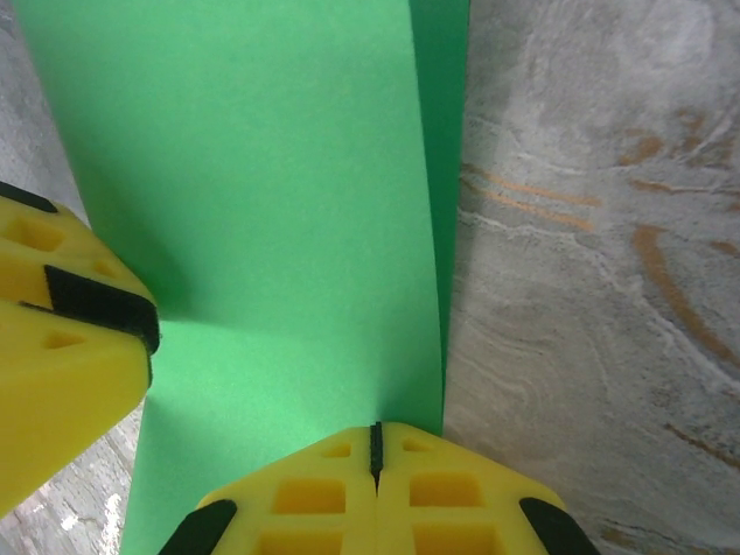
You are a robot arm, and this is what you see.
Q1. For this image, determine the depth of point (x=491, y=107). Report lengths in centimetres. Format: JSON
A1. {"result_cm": 7.1}

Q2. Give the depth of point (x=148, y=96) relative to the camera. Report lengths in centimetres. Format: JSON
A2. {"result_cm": 10.2}

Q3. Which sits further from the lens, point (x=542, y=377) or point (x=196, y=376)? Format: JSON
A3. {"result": "point (x=196, y=376)"}

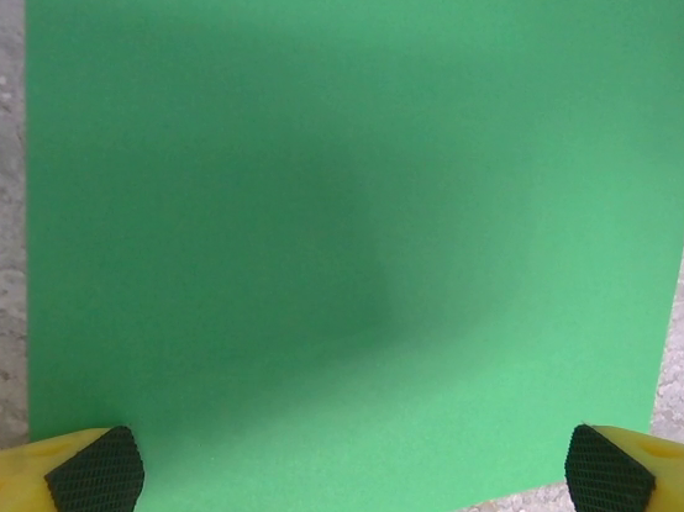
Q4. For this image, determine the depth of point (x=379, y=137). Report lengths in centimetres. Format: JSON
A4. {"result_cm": 10.7}

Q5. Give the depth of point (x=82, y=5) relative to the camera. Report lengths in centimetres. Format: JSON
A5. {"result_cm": 8.0}

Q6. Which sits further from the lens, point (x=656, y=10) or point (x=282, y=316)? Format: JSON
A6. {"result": "point (x=656, y=10)"}

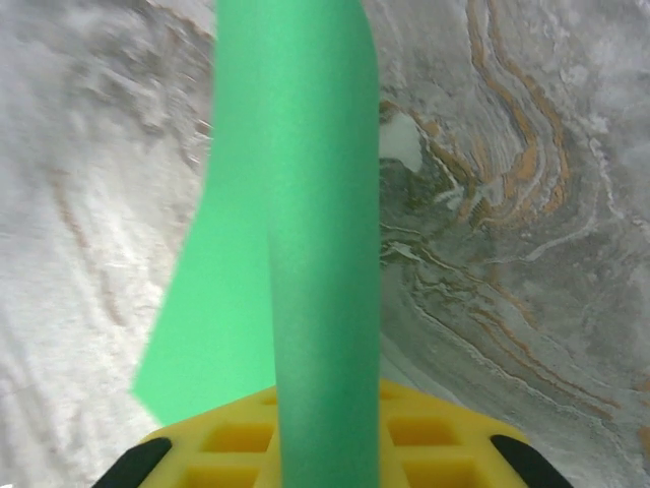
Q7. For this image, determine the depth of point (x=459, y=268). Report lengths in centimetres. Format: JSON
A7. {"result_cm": 12.3}

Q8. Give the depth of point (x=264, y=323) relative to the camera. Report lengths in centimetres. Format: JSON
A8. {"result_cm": 15.7}

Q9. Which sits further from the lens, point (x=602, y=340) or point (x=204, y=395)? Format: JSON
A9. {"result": "point (x=204, y=395)"}

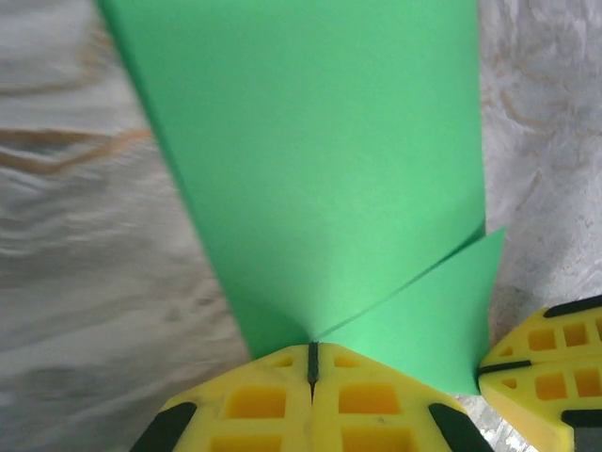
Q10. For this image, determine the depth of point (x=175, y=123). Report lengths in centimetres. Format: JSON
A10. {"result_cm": 6.5}

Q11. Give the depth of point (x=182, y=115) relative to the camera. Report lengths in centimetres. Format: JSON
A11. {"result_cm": 6.5}

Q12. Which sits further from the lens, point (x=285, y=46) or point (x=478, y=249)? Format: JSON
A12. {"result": "point (x=478, y=249)"}

